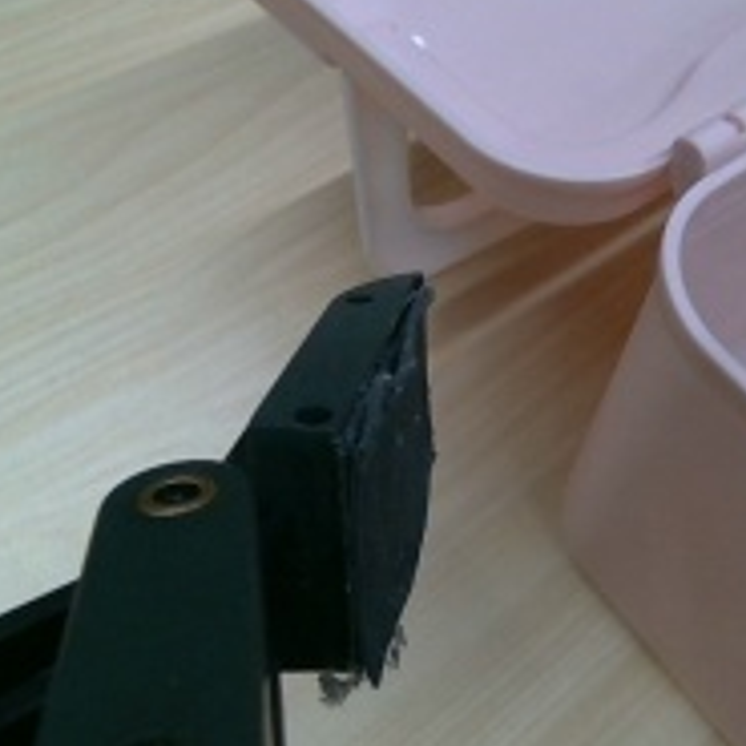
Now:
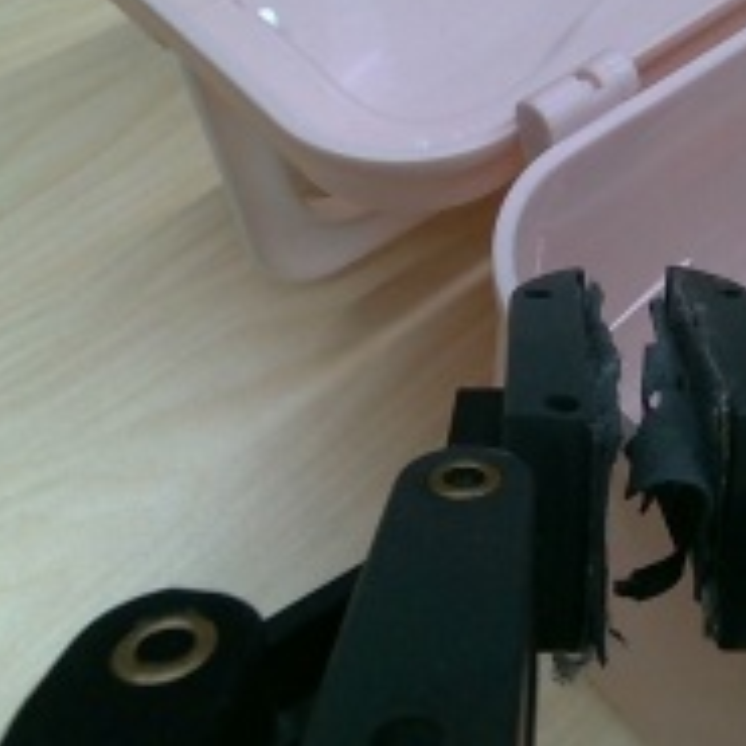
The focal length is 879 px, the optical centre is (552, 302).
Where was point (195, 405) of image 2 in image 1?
hidden
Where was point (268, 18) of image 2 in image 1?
[419, 43]
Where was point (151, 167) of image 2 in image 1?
[253, 167]
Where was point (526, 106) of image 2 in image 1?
[684, 141]
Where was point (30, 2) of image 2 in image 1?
[140, 6]
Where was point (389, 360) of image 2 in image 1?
[471, 360]
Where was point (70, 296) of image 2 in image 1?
[180, 281]
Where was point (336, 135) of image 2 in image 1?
[514, 153]
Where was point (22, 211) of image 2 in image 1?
[135, 199]
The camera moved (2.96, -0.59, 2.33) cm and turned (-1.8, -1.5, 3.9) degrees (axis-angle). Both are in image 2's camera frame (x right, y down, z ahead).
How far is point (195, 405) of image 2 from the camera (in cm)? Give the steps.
Same point in image 1: hidden, so can't triangulate
Depth by eye ≈ 23.8 cm
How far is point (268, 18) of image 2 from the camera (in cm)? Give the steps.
Same point in image 1: (419, 43)
Lens distortion: small
Corrected for the turn = (419, 43) rotated by (1.8, 1.5, -3.9) degrees = (423, 23)
Shift in x = 423 - 268 = 155 px
Pixels from centre = 423 - 552 = -129 px
Depth = (focal length * move right - pixels from centre * move ahead) / shift = (879 * 2.96 - (-129) * 2.33) / 155 = (2601.84 - (-300.57)) / 155 = 2902.41 / 155 = 18.7 cm
